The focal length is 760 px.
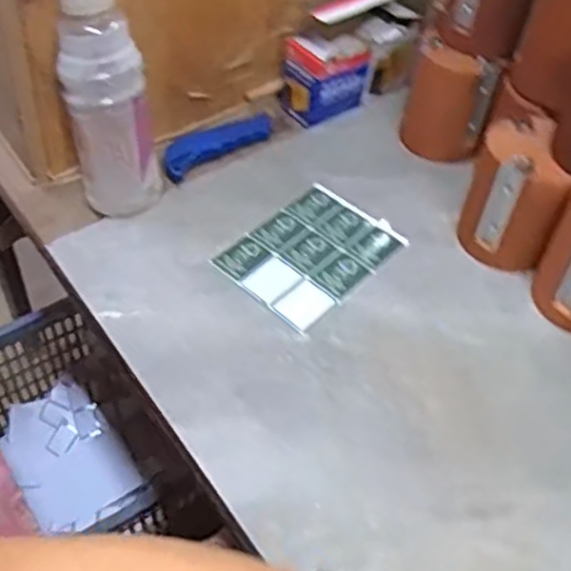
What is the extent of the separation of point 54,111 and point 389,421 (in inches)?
14.56

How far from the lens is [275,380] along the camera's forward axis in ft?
1.819

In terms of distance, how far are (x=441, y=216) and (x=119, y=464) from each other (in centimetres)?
71.3

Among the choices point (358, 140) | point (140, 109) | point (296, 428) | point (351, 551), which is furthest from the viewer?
point (358, 140)

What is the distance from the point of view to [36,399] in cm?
119.4

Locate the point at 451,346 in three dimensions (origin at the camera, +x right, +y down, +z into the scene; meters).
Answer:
(0.122, 0.045, 0.582)

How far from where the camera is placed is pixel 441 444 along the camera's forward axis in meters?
0.532

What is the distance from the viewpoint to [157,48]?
645 mm

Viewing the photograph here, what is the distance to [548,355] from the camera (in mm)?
582

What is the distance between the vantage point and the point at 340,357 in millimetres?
571

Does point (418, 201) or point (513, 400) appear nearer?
point (513, 400)

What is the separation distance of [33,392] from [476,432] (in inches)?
33.21

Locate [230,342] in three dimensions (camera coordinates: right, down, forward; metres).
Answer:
(-0.041, 0.042, 0.568)

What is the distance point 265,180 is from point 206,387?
0.738 ft

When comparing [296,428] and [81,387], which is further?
[81,387]

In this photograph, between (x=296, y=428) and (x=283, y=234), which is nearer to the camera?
(x=296, y=428)

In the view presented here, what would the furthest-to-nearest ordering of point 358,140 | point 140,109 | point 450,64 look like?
point 358,140 → point 450,64 → point 140,109

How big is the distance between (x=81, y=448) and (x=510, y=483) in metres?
0.792

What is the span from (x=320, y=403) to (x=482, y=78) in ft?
1.058

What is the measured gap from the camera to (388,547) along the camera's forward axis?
19.15 inches

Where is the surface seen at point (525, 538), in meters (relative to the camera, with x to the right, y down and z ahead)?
(0.146, 0.154, 0.495)

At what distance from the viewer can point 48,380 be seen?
119.4 cm

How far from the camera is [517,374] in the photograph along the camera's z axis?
0.570 metres
